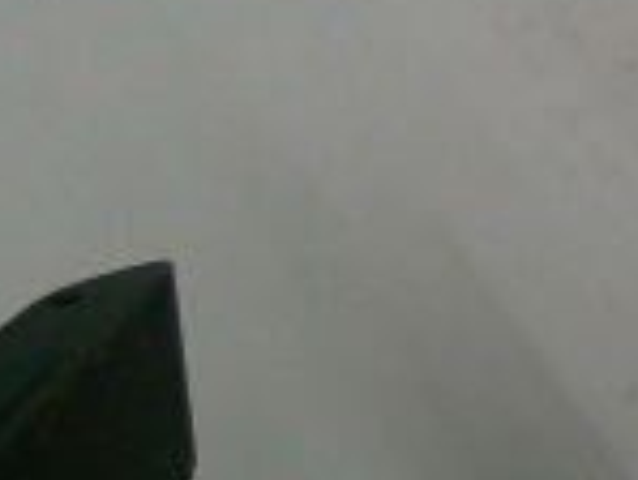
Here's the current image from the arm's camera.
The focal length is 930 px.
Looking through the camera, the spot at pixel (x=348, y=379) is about 16.5 centimetres away.
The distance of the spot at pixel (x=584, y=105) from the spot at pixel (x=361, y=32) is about 4.4 centimetres.
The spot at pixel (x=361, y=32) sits 17.6 centimetres from the camera.
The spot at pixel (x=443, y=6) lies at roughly 17.2 centimetres from the camera.
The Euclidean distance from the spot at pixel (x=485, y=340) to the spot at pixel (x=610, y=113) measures 4.6 centimetres.
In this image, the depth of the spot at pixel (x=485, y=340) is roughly 15.9 centimetres.
